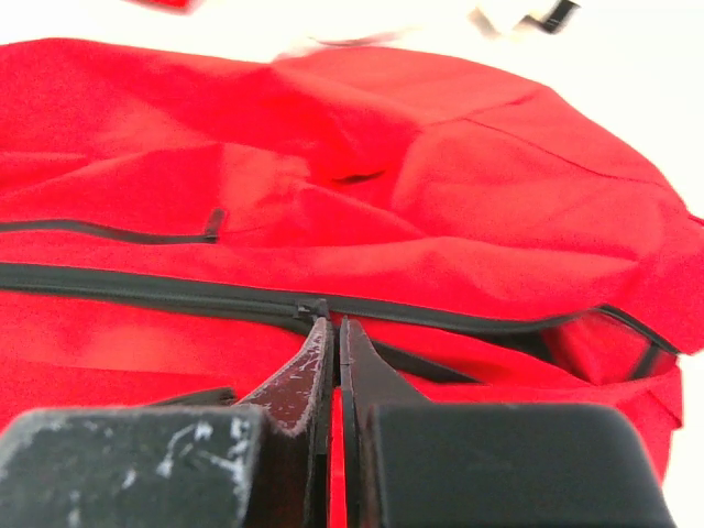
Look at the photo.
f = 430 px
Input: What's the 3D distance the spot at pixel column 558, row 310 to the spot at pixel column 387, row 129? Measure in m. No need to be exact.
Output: around 0.16 m
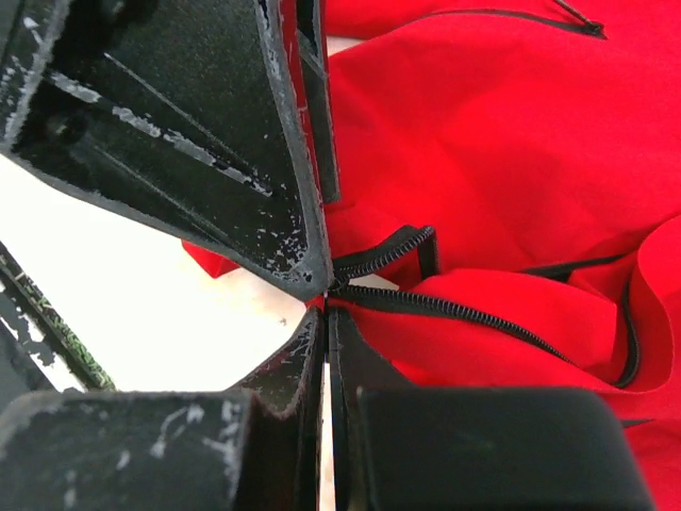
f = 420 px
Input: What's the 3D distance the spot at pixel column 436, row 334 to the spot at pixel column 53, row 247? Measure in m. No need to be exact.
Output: around 0.21 m
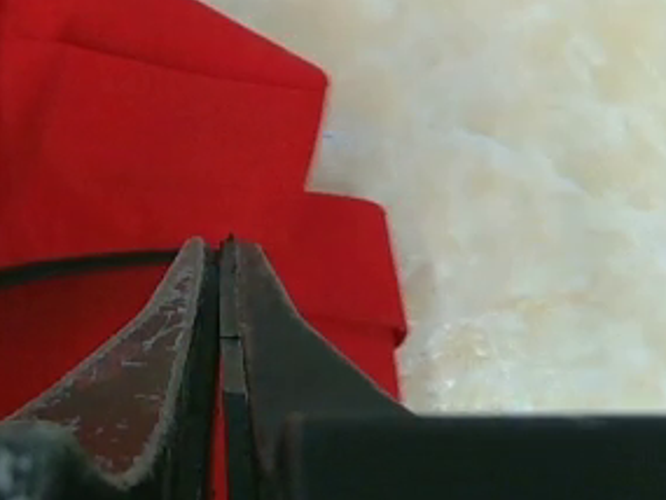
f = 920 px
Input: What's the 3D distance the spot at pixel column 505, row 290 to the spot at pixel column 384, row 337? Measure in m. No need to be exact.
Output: around 0.05 m
